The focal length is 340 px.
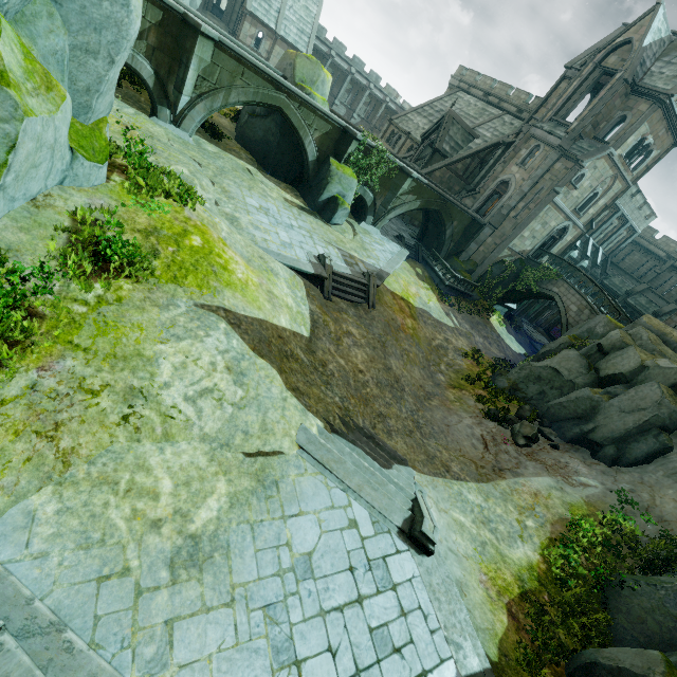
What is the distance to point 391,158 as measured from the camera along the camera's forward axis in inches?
904

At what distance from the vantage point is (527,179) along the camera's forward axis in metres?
28.4

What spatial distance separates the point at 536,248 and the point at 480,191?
24.1 ft

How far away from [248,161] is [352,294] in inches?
456

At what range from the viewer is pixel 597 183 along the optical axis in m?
27.8

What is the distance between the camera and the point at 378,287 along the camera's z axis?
62.9ft

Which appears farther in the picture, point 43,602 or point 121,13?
point 121,13

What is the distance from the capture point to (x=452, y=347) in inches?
886

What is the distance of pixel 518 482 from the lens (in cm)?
1293

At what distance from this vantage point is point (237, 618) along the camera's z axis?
5.34 m

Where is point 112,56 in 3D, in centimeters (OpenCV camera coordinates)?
(-549, -685, 823)

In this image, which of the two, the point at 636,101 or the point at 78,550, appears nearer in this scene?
the point at 78,550

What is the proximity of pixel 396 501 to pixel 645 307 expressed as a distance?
146ft

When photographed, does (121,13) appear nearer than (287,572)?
No

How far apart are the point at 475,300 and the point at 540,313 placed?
675 inches

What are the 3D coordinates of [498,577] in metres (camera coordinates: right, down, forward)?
(4.58, 6.82, 9.67)

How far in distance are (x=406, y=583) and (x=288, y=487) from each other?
3306mm

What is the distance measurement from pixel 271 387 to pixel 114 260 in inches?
185

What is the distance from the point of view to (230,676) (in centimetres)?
484

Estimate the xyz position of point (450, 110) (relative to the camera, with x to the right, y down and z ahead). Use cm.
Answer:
(1042, -2128, 3159)

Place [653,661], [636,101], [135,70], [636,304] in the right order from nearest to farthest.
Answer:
[653,661], [135,70], [636,101], [636,304]

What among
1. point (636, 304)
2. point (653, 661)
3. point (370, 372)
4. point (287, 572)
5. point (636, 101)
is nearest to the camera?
point (287, 572)

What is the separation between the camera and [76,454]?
5.63 metres
